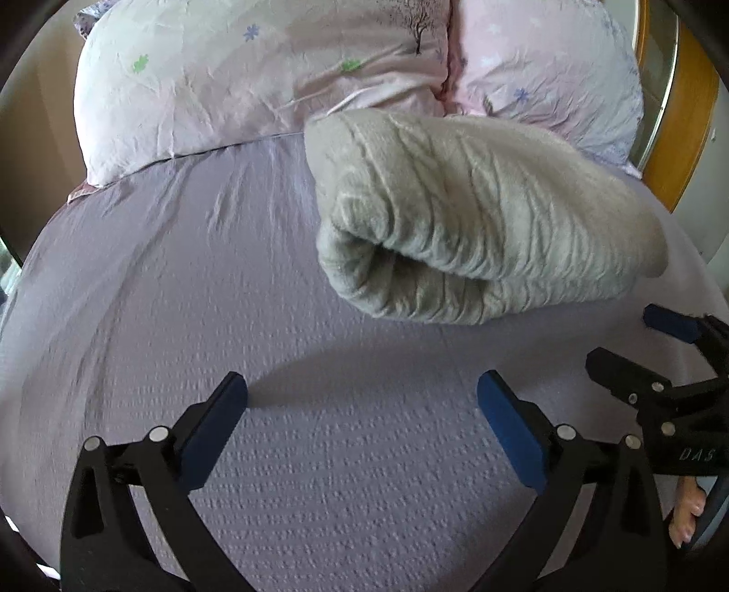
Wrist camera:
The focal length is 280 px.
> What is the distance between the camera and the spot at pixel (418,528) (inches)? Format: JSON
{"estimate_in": 3.1}
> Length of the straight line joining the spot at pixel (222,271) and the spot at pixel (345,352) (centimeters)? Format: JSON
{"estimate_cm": 9.0}
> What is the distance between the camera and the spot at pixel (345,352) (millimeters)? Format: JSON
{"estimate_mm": 125}
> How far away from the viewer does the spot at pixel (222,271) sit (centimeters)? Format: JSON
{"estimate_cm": 15.1}
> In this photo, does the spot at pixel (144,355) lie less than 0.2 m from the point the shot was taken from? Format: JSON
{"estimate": true}
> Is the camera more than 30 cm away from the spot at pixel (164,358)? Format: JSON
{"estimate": false}
